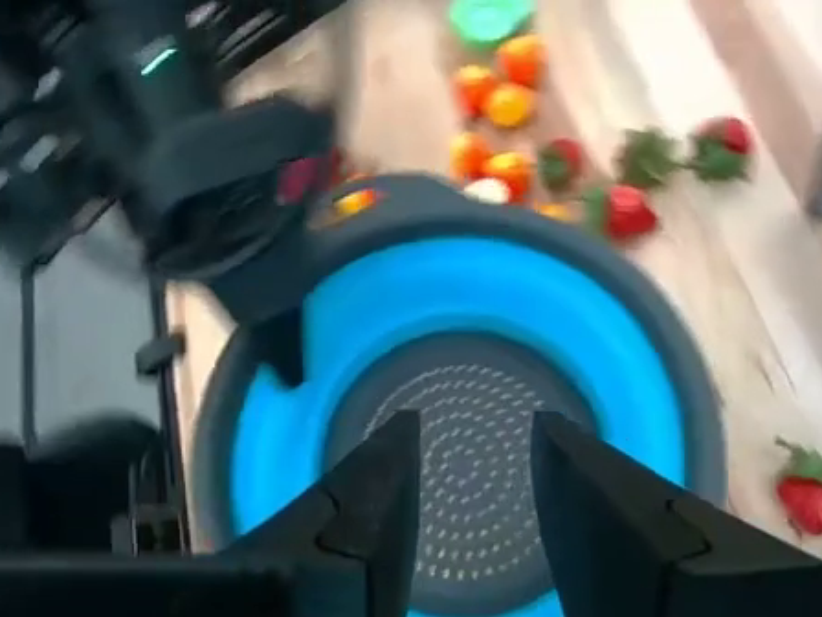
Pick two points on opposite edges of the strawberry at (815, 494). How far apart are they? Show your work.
Real span ≈ 4.1 cm
Opposite edges: (815, 452), (815, 533)
Span in pixels = 533 − 452 = 81 px
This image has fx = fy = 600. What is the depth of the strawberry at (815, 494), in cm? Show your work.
Depth = focal length × real span ÷ span in pixels = 600 × 4.1 ÷ 81 = 30.4 cm
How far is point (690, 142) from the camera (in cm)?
38.2
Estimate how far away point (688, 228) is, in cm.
37.0
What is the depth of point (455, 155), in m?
0.43
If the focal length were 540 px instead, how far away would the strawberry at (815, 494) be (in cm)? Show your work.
Depth = focal length × real span ÷ span in pixels = 540 × 4.1 ÷ 81 = 27.3 cm
